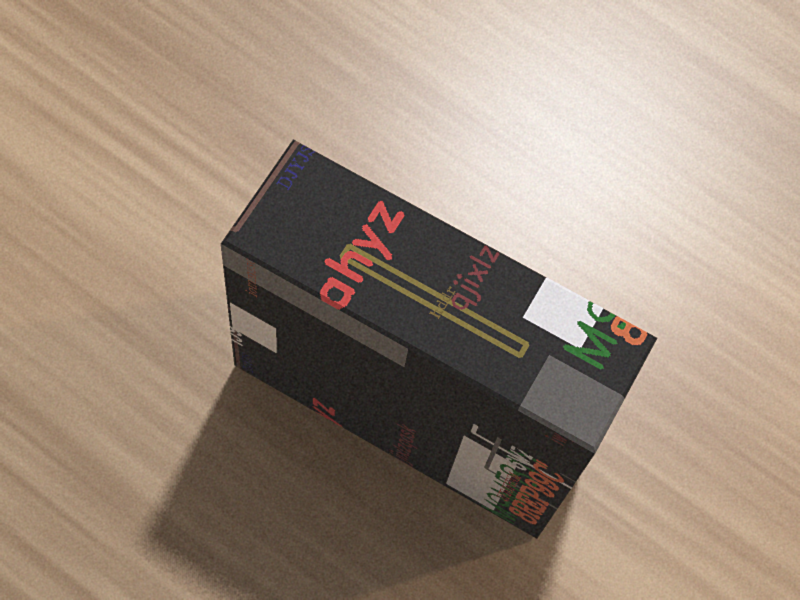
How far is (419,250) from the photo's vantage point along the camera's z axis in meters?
0.283

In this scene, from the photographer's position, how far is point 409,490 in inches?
13.30

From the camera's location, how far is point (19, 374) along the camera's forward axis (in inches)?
13.47

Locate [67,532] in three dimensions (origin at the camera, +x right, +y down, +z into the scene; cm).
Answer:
(-7.5, 5.3, 32.9)

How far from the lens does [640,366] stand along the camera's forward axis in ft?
0.909

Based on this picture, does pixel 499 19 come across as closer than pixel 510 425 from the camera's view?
No

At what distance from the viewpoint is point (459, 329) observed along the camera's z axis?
10.90 inches

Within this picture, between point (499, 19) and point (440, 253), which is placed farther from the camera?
point (499, 19)

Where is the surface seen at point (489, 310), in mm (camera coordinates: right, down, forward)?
(17, 2, 279)

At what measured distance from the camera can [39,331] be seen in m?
0.347

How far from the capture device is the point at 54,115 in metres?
0.369

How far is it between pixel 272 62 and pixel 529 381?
14.3cm

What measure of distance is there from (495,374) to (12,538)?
0.125 metres

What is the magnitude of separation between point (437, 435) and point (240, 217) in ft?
0.214

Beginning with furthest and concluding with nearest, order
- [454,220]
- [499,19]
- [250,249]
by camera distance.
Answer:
[499,19] → [454,220] → [250,249]

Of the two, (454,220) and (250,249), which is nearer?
(250,249)

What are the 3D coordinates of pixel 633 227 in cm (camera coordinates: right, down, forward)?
(5.9, -1.8, 36.8)

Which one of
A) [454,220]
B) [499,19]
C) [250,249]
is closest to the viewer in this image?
[250,249]

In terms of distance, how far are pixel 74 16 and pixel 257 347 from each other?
115 millimetres

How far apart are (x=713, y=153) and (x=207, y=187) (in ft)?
0.429

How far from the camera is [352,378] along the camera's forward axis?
30.8 cm

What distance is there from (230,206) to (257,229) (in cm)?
8.2

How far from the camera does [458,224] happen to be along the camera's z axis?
36.5cm
